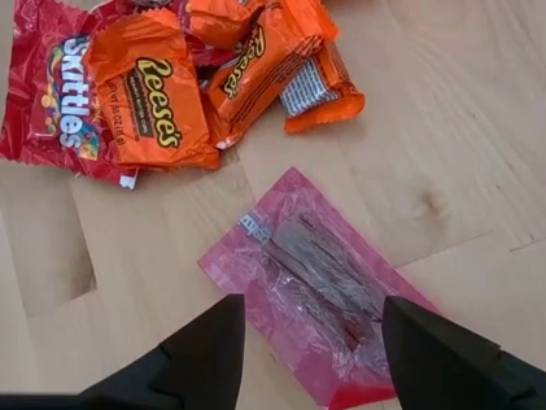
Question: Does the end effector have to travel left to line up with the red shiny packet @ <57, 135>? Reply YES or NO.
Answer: YES.

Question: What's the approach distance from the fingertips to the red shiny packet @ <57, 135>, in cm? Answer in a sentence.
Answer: Counting only the direction the gripper points, the red shiny packet @ <57, 135> is ahead of the jaw tips by 12.4 cm.

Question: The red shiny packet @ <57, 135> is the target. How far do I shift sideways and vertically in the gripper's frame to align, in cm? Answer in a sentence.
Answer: To center the red shiny packet @ <57, 135> on the tool axis, the gripper moves 12.6 cm left and 2.9 cm up.

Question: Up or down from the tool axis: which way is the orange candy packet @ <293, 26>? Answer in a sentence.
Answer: In gripper coordinates, pointing straight at the orange candy packet @ <293, 26> requires the gripper to move up.

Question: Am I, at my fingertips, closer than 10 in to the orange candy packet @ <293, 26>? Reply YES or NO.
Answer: YES.

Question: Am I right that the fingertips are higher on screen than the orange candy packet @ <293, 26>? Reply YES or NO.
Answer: NO.

